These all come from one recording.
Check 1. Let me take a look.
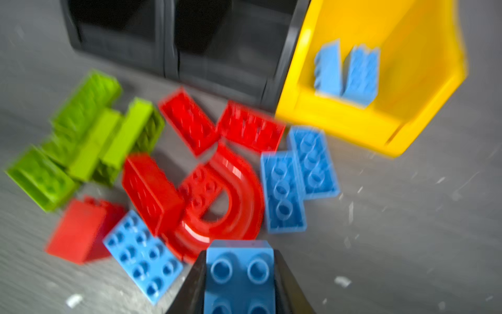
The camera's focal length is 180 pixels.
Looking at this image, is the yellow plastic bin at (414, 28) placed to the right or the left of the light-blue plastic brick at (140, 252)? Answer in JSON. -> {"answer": "right"}
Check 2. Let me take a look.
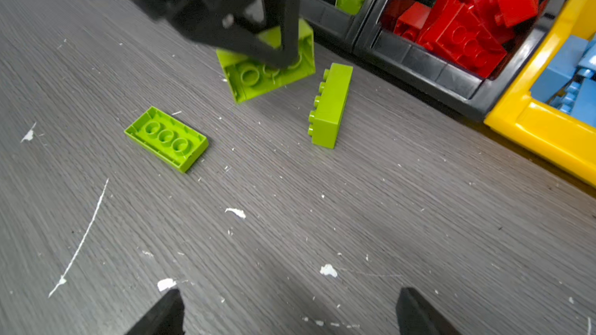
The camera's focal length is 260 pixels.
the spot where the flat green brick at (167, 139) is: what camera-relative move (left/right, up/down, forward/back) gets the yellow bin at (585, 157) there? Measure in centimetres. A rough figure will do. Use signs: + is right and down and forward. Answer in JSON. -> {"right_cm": -30, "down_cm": -1, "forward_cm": 5}
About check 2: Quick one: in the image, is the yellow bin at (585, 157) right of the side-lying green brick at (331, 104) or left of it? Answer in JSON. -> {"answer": "right"}
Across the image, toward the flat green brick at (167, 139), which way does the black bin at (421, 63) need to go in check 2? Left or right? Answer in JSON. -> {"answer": "left"}
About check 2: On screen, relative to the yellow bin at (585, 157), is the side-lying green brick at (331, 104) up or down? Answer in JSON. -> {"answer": "up"}
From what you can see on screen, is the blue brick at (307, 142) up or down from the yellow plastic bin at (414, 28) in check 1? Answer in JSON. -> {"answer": "down"}
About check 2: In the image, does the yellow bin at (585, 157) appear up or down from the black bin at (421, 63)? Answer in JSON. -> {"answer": "down"}
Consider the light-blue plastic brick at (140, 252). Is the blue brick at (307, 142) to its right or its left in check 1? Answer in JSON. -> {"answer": "right"}
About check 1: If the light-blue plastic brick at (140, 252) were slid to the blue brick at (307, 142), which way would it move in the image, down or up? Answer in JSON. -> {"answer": "up"}
